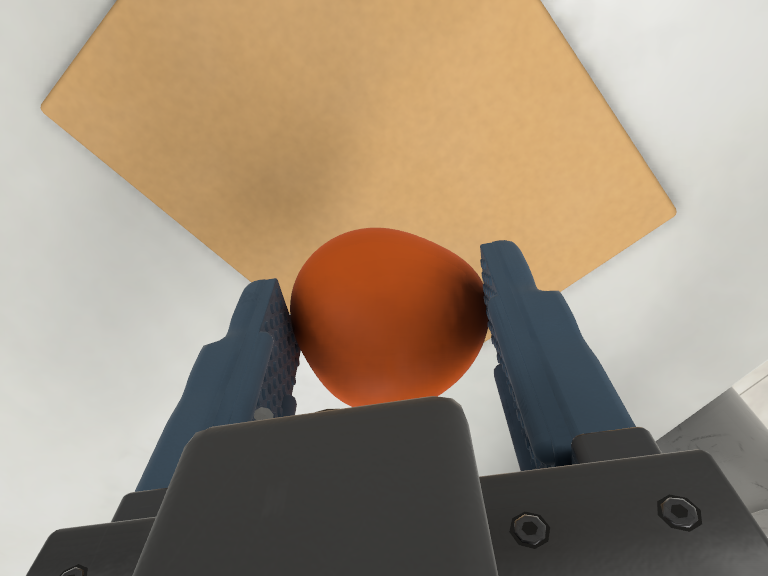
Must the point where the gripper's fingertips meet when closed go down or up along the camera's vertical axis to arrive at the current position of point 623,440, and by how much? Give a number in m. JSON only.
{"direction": "down", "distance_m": 0.021}

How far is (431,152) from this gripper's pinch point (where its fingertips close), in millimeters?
144

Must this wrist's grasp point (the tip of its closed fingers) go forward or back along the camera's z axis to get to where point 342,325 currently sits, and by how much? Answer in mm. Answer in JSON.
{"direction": "back", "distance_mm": 18}

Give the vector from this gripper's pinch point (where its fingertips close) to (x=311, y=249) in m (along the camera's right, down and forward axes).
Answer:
(-0.044, -0.026, 0.150)

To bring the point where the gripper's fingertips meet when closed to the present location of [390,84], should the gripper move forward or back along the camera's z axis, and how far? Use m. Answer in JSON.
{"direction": "forward", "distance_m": 0.101}

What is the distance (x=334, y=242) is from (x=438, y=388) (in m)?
0.053

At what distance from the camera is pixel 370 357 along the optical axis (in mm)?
138

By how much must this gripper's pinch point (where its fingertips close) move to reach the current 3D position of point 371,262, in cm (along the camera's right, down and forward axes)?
(-0.4, -1.1, -1.3)

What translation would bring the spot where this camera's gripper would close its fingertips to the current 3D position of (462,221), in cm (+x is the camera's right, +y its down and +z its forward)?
(4.5, -4.2, 14.1)

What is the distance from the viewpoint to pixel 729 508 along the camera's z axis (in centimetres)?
6.1

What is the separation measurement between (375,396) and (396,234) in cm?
4.9

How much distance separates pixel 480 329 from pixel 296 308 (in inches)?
2.12

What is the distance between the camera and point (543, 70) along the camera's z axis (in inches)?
10.08

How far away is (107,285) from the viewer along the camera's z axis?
329mm

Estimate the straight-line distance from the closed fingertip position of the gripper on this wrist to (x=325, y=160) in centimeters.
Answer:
14.5

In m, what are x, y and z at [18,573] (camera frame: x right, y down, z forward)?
(-0.355, 0.277, 0.501)

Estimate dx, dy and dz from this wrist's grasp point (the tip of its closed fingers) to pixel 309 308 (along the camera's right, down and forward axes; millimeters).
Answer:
(-21, 2, -13)

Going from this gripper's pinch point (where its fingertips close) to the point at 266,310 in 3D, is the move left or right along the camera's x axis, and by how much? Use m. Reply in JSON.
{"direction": "left", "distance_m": 0.032}

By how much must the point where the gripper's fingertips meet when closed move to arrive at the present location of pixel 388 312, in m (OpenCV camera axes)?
(0.001, 0.003, -0.019)

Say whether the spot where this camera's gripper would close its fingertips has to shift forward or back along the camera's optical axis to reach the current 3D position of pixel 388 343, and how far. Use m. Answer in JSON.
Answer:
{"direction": "back", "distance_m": 0.021}
